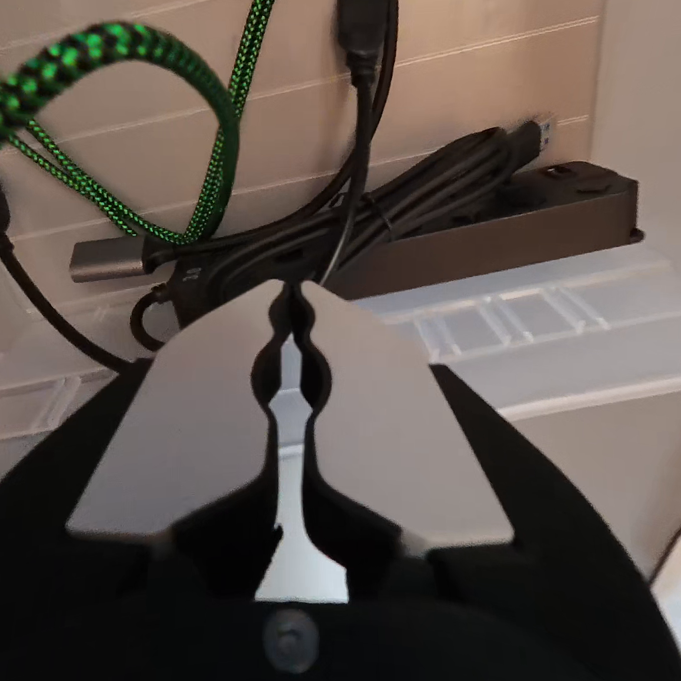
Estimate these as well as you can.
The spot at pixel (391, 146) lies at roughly 0.19 m from the camera.
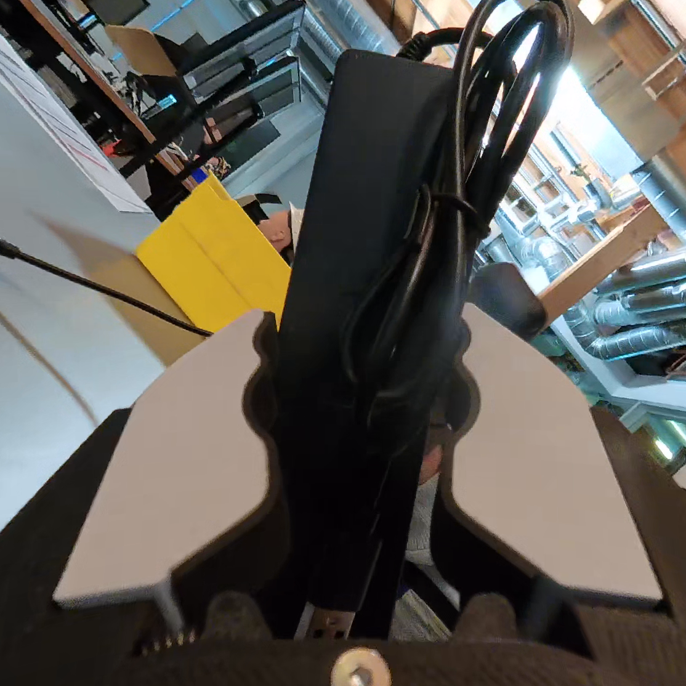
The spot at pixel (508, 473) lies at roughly 0.08 m from the camera.
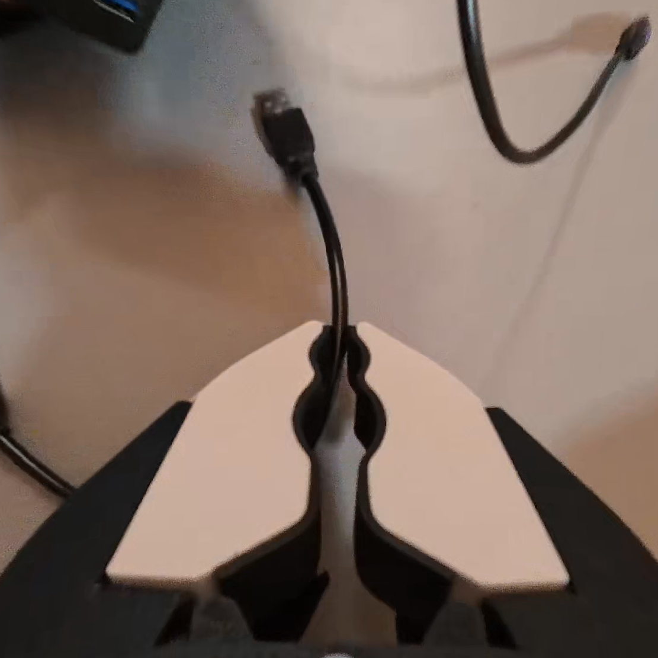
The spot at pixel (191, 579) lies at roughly 0.06 m from the camera.
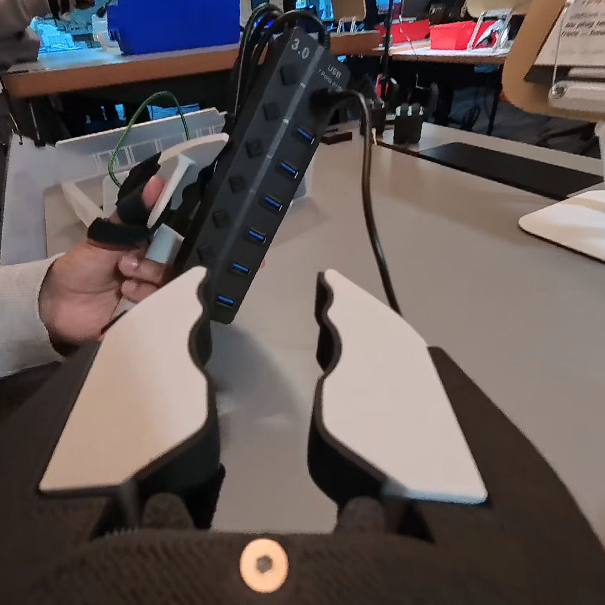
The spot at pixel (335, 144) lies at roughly 0.77 m from the camera.
